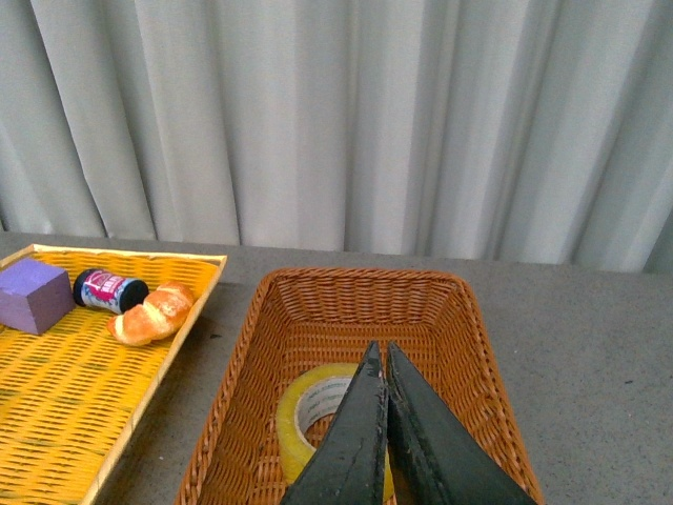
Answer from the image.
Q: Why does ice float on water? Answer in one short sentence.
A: Ice floats because it is less dense than liquid water.
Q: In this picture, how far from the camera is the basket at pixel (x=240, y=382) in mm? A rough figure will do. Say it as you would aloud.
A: Three hundred sixty-eight millimetres.
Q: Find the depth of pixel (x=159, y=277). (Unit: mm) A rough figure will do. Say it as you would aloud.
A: Five hundred forty-six millimetres.
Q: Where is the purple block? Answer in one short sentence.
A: The purple block is in the yellow container on the left, next to a small can-like object.
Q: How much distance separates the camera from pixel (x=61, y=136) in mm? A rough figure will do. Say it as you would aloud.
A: Six hundred six millimetres.
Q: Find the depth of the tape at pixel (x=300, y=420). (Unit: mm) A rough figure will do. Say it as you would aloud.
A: Three hundred forty-three millimetres.
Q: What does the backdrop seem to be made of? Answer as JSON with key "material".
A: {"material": "fabric"}
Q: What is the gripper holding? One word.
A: Nothing
